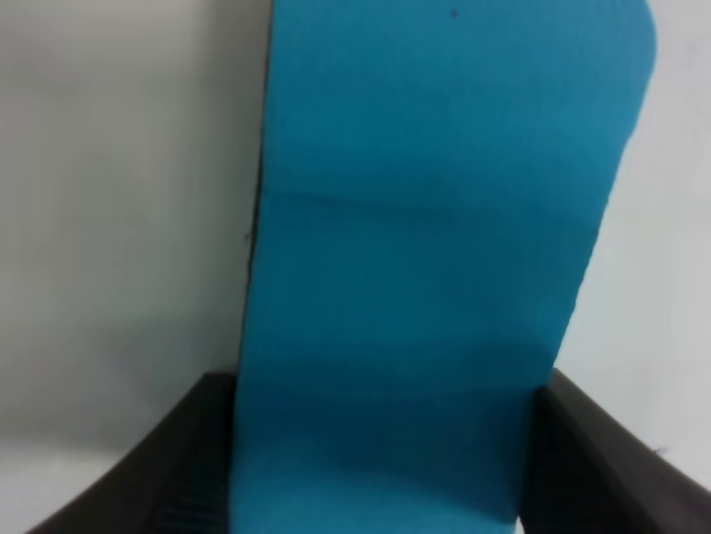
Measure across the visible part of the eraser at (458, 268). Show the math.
True size ≈ 5.3 cm
Edge pixels: (255, 249), (581, 280)
Apparent size = sqrt((581 - 255)^2 + (280 - 249)^2) = 327 px
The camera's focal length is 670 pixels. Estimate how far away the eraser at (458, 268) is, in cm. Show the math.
Distance = focal length * true size / apparent size = 670 * 5.3 / 327 = 10.9 cm
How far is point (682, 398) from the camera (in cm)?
13.6
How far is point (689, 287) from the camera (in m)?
0.127
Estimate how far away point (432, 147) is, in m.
0.101
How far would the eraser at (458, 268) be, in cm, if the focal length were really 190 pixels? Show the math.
Distance = focal length * true size / apparent size = 190 * 5.3 / 327 = 3.1 cm
